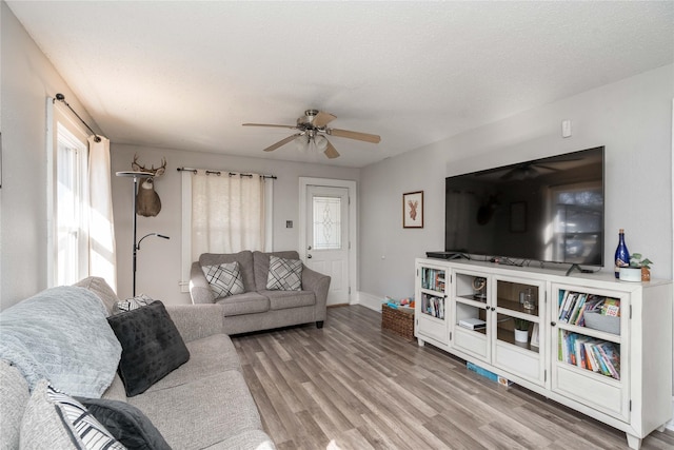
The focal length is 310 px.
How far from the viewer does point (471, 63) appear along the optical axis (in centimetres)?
201

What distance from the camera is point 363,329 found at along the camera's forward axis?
3.94 metres

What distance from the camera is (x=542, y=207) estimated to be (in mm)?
2473

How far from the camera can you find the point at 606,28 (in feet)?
5.46

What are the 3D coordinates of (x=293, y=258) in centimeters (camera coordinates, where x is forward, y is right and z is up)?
(455, -64, -50)

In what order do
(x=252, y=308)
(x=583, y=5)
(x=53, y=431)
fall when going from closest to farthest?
(x=53, y=431)
(x=583, y=5)
(x=252, y=308)

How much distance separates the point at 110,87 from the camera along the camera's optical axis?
2.34 meters

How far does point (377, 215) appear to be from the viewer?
16.2 ft

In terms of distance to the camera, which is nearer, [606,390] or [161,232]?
[606,390]

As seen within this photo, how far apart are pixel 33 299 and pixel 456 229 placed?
3.29 metres

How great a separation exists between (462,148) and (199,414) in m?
3.38

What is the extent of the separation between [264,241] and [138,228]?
63.7 inches

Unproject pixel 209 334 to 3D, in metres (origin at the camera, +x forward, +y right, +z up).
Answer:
(2.39, -0.99, -0.85)

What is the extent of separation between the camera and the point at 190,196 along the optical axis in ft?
13.6

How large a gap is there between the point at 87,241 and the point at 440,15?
3225 millimetres

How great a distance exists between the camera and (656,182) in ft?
6.81

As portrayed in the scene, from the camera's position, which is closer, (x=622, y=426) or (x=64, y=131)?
(x=622, y=426)

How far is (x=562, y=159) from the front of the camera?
2.35 meters

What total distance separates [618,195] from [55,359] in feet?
10.9

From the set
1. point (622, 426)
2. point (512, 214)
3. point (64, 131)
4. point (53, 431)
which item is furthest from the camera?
point (512, 214)

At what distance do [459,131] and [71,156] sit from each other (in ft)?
12.2

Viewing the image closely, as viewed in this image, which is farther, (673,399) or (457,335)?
(457,335)

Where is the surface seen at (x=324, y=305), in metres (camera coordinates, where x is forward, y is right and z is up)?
(3.98, -0.16, -1.03)
